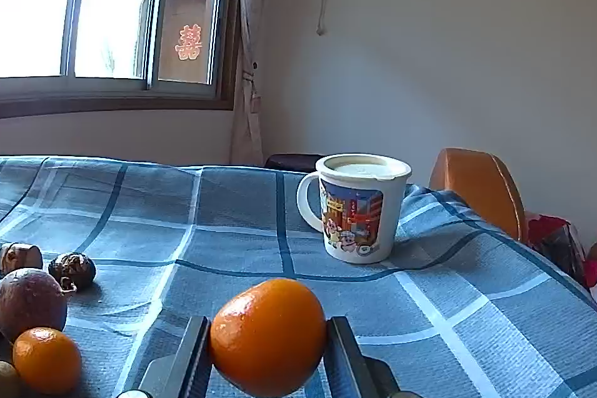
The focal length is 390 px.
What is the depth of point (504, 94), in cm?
190.3
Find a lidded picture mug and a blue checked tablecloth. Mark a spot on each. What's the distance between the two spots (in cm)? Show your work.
Lidded picture mug: at (358, 210), depth ≈ 35.9 cm
Blue checked tablecloth: at (480, 360), depth ≈ 20.6 cm
Gap in the image plane ≈ 11.1 cm
Depth gap = 35.9 - 20.6 = 15.3 cm
Total distance = √(gap in the image plane² + depth gap²) = √(11.1² + 15.3²) = 18.9 cm
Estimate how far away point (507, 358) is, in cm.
19.2
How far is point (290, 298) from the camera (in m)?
0.112
